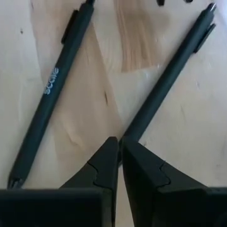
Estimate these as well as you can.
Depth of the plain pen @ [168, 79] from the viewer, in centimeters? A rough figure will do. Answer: 14 cm
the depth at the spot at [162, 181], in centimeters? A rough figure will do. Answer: 6 cm
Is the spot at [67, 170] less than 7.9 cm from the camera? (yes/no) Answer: no
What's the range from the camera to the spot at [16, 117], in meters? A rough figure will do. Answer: 0.13 m
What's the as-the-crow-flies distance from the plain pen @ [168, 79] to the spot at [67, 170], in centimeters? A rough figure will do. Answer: 9 cm
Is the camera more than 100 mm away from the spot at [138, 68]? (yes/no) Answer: yes
